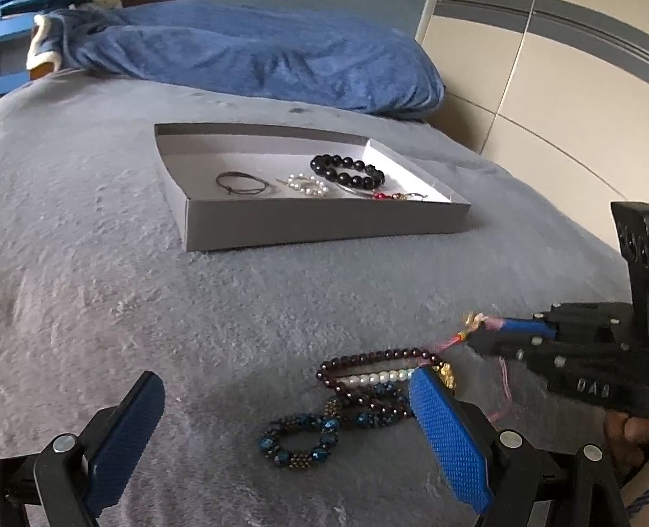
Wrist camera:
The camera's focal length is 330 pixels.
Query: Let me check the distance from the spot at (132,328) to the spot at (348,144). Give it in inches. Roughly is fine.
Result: about 15 in
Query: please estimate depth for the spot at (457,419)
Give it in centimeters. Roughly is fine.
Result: about 8 cm
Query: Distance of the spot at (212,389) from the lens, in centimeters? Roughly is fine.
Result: about 13 cm
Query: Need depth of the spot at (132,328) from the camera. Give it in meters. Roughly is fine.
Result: about 0.14 m
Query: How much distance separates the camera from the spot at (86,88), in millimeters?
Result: about 549 mm
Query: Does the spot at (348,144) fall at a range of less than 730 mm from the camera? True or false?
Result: true
